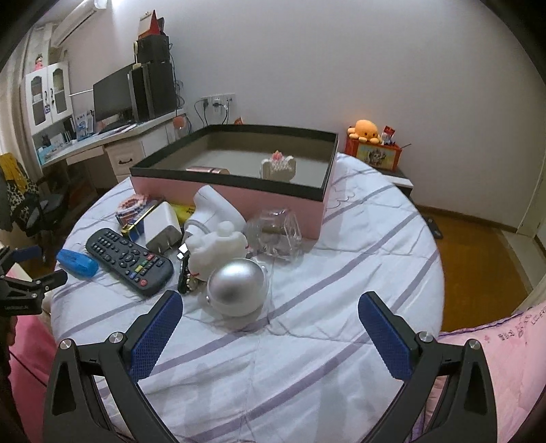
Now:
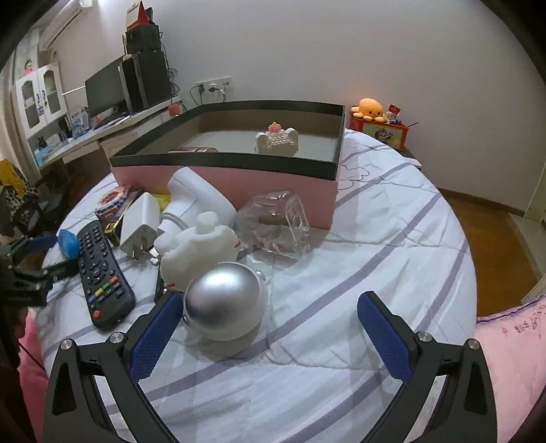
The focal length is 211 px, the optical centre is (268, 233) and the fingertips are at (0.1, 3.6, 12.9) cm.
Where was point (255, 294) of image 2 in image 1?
[261, 282]
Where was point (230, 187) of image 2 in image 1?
[241, 203]
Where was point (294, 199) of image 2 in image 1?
[290, 215]
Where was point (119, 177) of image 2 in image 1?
[138, 186]
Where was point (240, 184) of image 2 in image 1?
[249, 201]
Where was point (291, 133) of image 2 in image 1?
[290, 160]
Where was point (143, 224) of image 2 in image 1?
[169, 227]
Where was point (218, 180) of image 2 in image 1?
[232, 197]
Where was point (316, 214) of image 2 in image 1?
[307, 227]
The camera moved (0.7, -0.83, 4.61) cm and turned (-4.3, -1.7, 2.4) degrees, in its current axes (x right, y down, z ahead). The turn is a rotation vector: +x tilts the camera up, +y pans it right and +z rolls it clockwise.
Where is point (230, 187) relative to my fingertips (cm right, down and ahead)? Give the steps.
In image 1: (241, 203)
Lens distortion: small
With the camera's turn undone = (241, 203) rotated by (4.3, 1.7, -2.4) degrees = (245, 188)
Parallax in x = 245 - 230 = 15 px
Pixels from centre = 245 - 268 = -23 px
Depth = (focal length * move right - pixels from centre * move ahead) / parallax = (211 * 0.7 - (-23) * 4.61) / 15 = (147.7 - (-106.03)) / 15 = 253.73 / 15 = 16.9 cm
Right of the camera = (x - centre x) * depth / focal length = (230 - 268) * 16.9 / 211 = -3.0 cm
Down from the camera = (y - centre y) * depth / focal length = (187 - 233) * 16.9 / 211 = -3.7 cm
From the fingertips = (right, down, depth) - fingertips = (-3.0, -3.7, 16.9) - (0.1, 3.6, 12.9) = (-3.1, -7.3, 4.0) cm
Is that point where the fingertips would close? no
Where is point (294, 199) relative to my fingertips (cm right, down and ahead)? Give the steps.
In image 1: (290, 215)
Lens distortion: small
With the camera's turn undone = (290, 215) rotated by (4.3, 1.7, -2.4) degrees = (295, 198)
Parallax in x = 295 - 294 = 1 px, too small to triangulate
Depth ~ 15.2 cm
Right of the camera = (x - centre x) * depth / focal length = (294 - 268) * 15.2 / 211 = 1.9 cm
Down from the camera = (y - centre y) * depth / focal length = (199 - 233) * 15.2 / 211 = -2.4 cm
From the fingertips = (right, down, depth) - fingertips = (1.9, -2.4, 15.2) - (0.1, 3.6, 12.9) = (1.8, -6.0, 2.3) cm
Is that point where the fingertips would close? no
